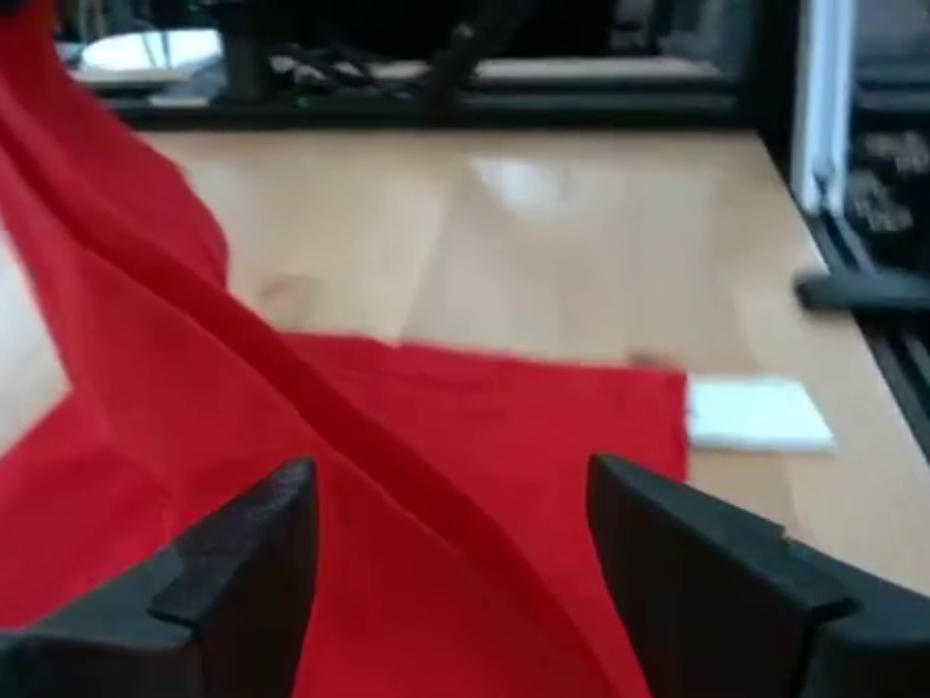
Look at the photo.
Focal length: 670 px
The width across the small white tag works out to 46 millimeters.
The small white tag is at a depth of 236 millimeters.
